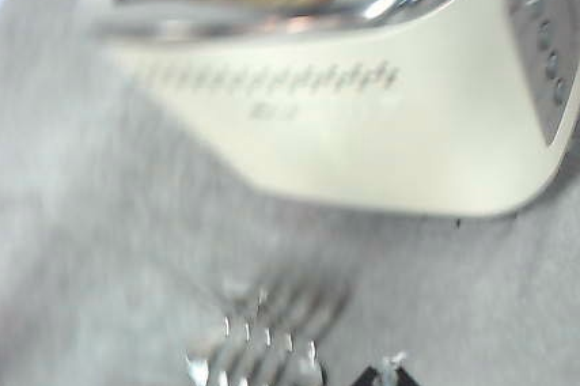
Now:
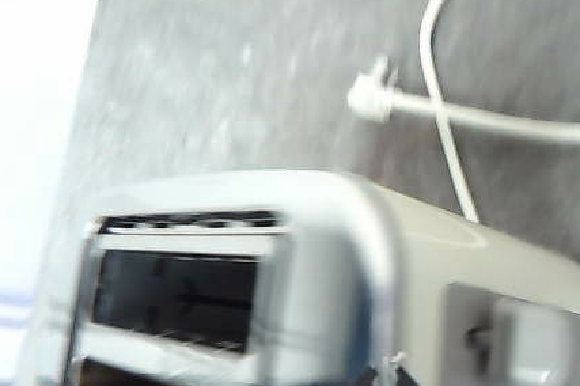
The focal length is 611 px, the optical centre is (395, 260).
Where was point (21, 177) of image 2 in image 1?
out of view
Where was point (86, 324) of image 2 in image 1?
out of view
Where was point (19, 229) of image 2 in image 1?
out of view
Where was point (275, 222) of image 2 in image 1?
out of view
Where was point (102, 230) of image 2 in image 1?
out of view
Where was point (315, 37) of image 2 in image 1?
out of view
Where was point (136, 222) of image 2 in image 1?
out of view
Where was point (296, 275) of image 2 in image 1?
out of view
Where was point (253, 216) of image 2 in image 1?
out of view
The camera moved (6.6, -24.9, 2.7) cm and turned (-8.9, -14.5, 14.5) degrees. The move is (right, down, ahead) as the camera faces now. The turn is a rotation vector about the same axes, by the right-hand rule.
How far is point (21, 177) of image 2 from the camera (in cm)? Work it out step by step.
In image 1: out of view, so can't triangulate
Estimated depth ≈ 99.6 cm
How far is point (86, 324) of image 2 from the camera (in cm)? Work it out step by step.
In image 1: out of view, so can't triangulate
Estimated depth ≈ 31.7 cm
